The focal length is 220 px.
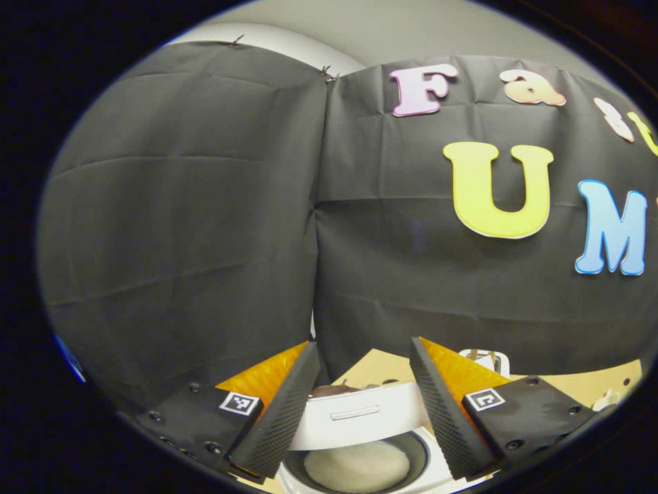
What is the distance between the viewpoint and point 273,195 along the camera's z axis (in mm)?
759

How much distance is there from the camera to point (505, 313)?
1.500ft

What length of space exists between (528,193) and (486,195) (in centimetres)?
13.8

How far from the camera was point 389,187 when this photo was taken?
0.687 meters

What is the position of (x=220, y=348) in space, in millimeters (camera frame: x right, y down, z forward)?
(-417, 417, 658)

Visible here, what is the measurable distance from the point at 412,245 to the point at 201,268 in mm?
686

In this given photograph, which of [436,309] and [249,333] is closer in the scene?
[436,309]

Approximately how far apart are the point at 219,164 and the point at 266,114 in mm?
294

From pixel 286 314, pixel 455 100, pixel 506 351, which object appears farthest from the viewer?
pixel 286 314

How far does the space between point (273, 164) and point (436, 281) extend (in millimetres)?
722

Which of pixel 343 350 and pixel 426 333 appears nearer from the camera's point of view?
pixel 426 333

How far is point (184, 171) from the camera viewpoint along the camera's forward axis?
54.5 cm

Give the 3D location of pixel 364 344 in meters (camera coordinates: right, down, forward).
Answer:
(0.129, 0.441, 0.781)

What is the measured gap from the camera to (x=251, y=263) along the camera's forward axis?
2.408 feet

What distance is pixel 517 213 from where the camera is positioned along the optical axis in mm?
431

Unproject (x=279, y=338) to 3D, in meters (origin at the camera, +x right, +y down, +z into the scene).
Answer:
(-0.211, 0.419, 0.809)

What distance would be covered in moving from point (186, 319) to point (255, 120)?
0.824 meters

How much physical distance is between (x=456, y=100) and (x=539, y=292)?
2.526 ft

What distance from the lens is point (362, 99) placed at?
28.60 inches

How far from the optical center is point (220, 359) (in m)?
0.654

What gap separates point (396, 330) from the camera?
27.27 inches

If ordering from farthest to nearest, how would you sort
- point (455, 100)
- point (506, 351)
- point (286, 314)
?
point (286, 314) → point (455, 100) → point (506, 351)

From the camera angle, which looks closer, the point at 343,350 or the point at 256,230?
the point at 256,230
